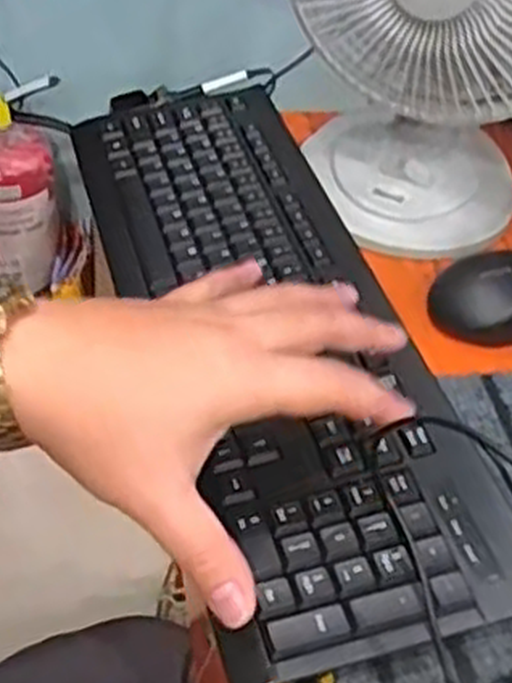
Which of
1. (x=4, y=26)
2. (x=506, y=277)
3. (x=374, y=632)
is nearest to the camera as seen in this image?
(x=374, y=632)

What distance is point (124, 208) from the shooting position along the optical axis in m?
0.618

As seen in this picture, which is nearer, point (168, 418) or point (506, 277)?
point (168, 418)

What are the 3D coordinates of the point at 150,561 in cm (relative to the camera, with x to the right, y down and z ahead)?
(-14.1, 29.3, 124.5)

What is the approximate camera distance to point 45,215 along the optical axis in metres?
1.320

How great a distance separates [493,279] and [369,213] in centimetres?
10.1

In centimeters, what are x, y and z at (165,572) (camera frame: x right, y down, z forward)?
(-12.2, 30.8, 124.5)

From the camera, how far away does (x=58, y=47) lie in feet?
4.289

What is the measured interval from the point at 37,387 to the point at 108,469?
4.3 centimetres

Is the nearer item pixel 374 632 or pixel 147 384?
pixel 147 384

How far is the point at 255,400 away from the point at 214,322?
0.136 ft

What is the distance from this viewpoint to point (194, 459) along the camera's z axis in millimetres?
383

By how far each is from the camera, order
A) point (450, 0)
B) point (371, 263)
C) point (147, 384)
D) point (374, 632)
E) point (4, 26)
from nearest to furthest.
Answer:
point (147, 384), point (374, 632), point (450, 0), point (371, 263), point (4, 26)

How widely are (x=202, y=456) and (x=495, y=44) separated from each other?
0.287 metres

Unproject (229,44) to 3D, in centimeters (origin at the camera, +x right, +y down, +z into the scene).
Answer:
(-3.8, -41.3, 129.9)

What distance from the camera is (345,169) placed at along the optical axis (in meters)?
0.639

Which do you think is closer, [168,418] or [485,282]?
[168,418]

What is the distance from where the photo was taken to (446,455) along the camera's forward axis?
474mm

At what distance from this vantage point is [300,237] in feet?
1.923

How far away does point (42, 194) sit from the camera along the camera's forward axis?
1298 mm

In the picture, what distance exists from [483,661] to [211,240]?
292mm

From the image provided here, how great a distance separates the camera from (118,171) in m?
0.644

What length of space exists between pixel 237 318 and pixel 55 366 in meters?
0.089
